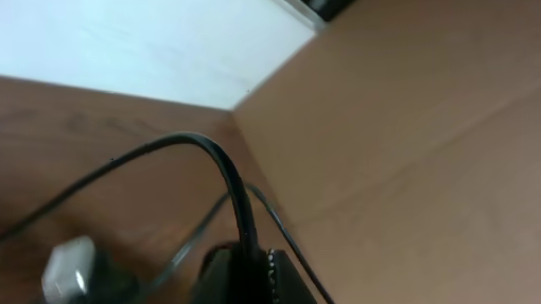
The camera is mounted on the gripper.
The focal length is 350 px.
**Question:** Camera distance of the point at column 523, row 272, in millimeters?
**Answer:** I'd say 739 millimetres.

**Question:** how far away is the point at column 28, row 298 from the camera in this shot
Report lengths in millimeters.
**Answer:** Maybe 405 millimetres.

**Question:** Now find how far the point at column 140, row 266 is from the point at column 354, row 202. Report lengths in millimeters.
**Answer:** About 558 millimetres.

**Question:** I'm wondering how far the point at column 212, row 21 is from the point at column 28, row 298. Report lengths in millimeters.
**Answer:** Looks like 557 millimetres.

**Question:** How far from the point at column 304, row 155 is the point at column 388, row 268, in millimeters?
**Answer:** It's about 356 millimetres.

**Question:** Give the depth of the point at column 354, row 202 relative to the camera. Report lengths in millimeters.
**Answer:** Looks like 904 millimetres.

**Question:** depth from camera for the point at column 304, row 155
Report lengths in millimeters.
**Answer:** 968 millimetres from the camera.

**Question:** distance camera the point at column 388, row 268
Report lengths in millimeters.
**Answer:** Roughly 867 millimetres.

